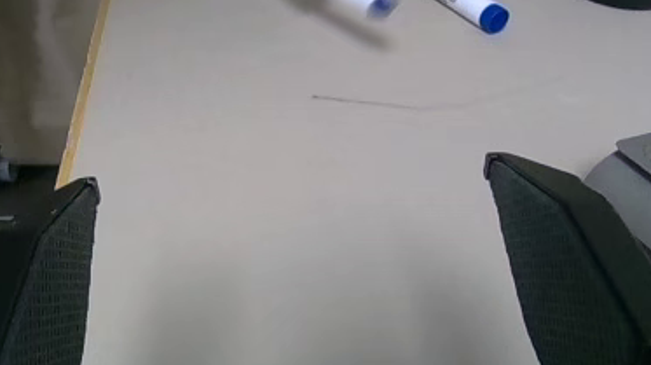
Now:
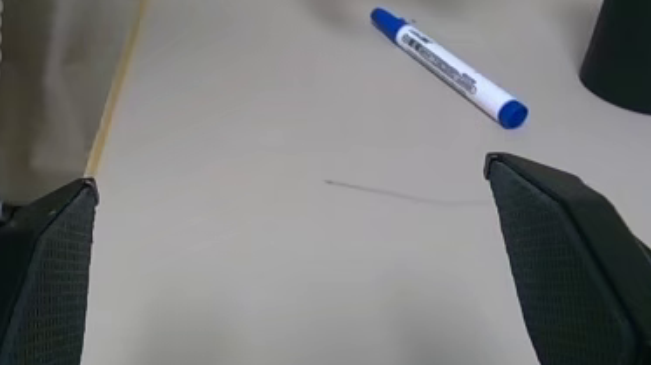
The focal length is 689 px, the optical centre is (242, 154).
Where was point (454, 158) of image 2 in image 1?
[442, 65]
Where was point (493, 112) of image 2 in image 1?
[474, 18]
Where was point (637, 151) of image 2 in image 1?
[617, 43]
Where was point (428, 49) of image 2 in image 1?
out of view
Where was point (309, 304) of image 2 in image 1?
[304, 206]
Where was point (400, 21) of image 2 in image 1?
out of view
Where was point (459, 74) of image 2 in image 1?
out of view
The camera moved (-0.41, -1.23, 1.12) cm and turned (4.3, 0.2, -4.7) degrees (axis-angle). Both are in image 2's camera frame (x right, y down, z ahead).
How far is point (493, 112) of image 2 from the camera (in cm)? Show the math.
Match in image 1: (474, 18)
Lens distortion: small
With the camera's turn undone = (474, 18) rotated by (-4.3, -0.2, 4.7) degrees = (477, 90)
Parallax in y = 90 − 112 = -22 px
Pixels from centre = 90 − 154 = -64 px
Depth = (focal length × move down − pixels from centre × move ahead) / parallax = (689 × (-1.23) − (-64) × 1.12) / (-22) = (-847.47 − (-71.68)) / (-22) = -775.79 / (-22) = 35.3 cm
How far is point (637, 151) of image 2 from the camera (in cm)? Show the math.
Match in image 1: (617, 43)
Lens distortion: small
With the camera's turn undone = (617, 43) rotated by (-4.3, -0.2, 4.7) degrees = (617, 126)
Parallax in y = 126 − 151 = -25 px
Pixels from centre = 126 − 154 = -28 px
Depth = (focal length × move down − pixels from centre × move ahead) / parallax = (689 × (-1.23) − (-28) × 1.12) / (-25) = (-847.47 − (-31.36)) / (-25) = -816.11 / (-25) = 32.6 cm
